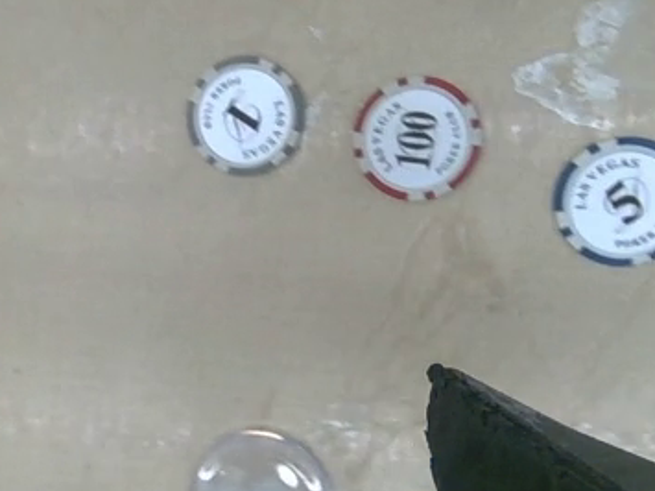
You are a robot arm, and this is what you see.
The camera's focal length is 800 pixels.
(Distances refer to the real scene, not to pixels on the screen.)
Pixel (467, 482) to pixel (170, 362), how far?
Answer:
17.4 centimeters
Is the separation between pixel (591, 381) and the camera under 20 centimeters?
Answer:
no
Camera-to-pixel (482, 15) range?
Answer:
26.4 centimeters
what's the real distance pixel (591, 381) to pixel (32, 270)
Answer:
19.6 centimeters
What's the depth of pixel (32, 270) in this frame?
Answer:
28.6 centimeters
